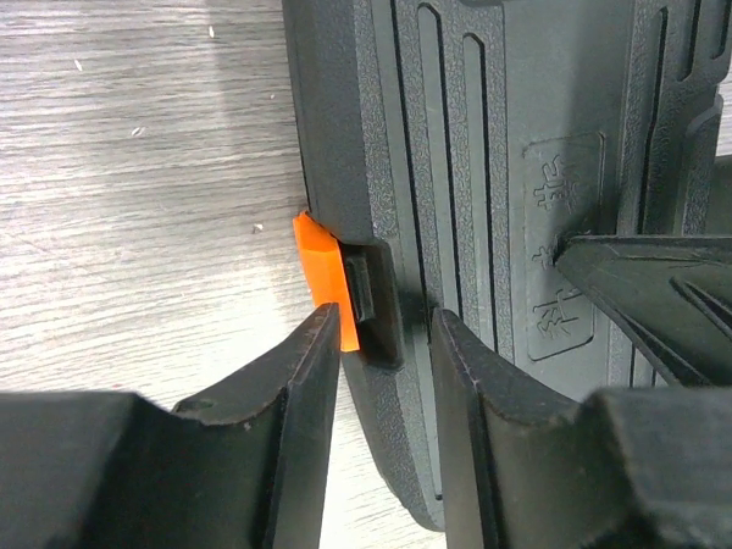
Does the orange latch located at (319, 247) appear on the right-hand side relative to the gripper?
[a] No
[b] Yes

[a] No

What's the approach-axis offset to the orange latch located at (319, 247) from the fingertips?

1.1 cm.

